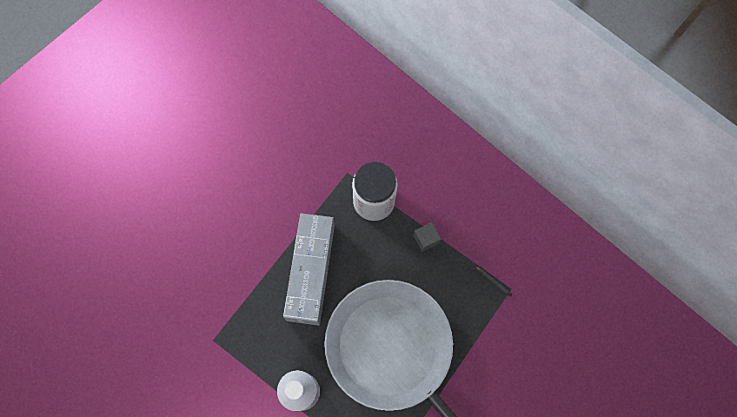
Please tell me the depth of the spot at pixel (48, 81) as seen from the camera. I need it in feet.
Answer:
4.7 feet.
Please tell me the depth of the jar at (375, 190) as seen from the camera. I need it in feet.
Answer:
4.0 feet.
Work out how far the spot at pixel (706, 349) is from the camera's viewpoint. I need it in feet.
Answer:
4.2 feet.
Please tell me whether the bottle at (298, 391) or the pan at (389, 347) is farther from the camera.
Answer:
The pan.
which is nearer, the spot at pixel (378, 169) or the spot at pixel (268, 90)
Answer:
The spot at pixel (378, 169).
